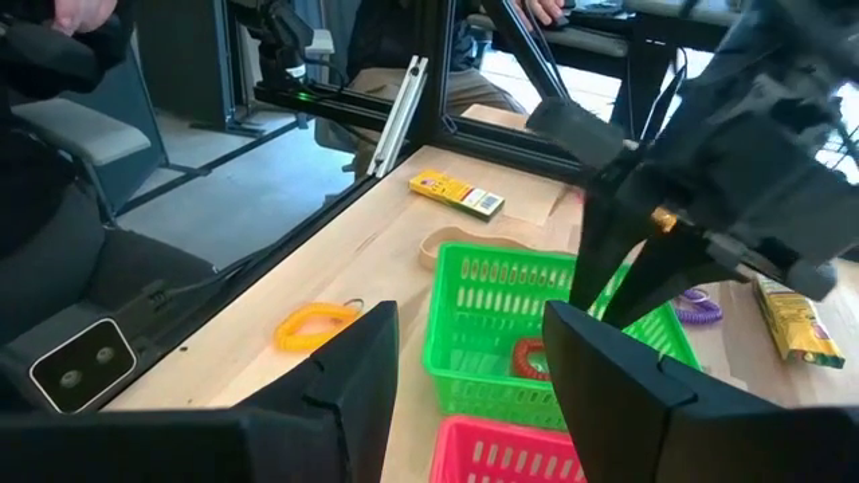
To aim the arm at the red basket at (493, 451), jog it 15 mm to the right and 110 mm down.
In the pointing direction, the distance still to close between the jaws and the red basket is 61 mm.
